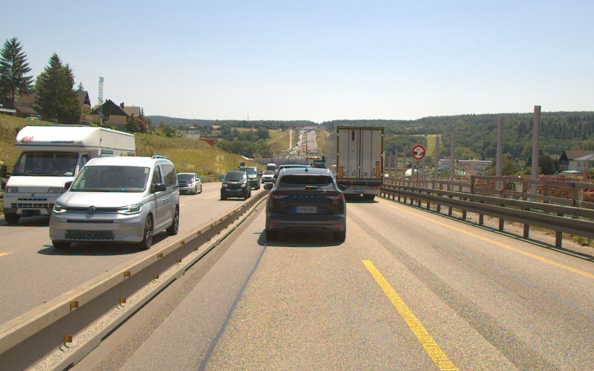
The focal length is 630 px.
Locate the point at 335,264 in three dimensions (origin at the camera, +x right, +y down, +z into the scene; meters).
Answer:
(0.65, 1.25, 10.59)

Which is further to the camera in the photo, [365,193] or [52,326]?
[365,193]

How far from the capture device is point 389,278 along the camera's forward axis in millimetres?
9206

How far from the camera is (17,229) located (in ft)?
53.9

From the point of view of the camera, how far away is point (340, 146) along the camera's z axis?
34257 mm

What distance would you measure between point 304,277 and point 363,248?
12.8 feet

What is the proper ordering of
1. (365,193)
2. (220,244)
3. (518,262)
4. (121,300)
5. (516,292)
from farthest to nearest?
(365,193)
(220,244)
(518,262)
(516,292)
(121,300)

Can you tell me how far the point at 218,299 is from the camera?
764cm

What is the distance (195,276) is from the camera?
9.17 m

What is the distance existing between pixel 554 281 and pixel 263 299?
14.4ft

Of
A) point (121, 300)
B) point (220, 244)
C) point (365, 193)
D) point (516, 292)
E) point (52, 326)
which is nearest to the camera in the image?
point (52, 326)

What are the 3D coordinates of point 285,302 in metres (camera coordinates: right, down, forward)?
(-0.13, 1.31, 7.45)

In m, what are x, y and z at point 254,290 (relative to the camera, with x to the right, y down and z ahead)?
(-0.55, 1.29, 8.15)

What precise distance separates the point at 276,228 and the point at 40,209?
8.32 m

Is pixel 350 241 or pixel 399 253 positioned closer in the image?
pixel 399 253

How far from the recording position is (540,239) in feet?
49.9

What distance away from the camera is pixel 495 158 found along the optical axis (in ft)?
106

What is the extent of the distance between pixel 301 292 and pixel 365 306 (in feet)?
3.77

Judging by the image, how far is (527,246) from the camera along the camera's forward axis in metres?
13.6

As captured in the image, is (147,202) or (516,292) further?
(147,202)

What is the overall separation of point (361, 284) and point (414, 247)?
4.97m

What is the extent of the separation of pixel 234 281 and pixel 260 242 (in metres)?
4.84

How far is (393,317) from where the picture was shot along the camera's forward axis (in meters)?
6.64
